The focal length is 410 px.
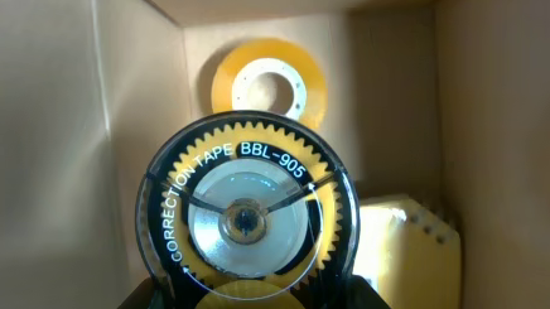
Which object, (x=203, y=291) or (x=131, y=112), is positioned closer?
(x=203, y=291)

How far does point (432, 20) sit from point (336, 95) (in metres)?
0.06

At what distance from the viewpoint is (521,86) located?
5.62 inches

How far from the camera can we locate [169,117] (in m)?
0.18

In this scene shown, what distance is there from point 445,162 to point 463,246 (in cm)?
4.2

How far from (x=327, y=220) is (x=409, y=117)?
144 mm

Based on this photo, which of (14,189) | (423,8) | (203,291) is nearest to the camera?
(203,291)

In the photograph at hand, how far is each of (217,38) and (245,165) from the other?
5.55 inches

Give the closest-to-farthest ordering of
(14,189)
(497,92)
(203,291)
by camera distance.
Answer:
(203,291) < (14,189) < (497,92)

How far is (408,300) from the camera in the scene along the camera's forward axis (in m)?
0.20

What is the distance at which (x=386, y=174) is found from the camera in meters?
0.22

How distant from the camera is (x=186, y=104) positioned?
0.20 m

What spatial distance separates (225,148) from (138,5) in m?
0.09

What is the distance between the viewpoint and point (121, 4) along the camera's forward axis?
13.6 cm

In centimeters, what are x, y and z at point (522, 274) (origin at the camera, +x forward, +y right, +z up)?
(15.7, 9.2, -4.4)

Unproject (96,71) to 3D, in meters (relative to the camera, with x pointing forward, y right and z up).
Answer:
(0.120, -0.054, 0.025)

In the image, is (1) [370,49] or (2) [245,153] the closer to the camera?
(2) [245,153]

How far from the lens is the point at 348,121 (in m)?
0.22

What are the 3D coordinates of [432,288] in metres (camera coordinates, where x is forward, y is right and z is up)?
(0.203, 0.076, -0.065)

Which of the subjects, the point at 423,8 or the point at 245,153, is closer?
the point at 245,153

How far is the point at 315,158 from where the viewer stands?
8.9 cm

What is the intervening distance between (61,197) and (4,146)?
0.079 feet

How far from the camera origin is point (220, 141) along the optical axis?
0.09m
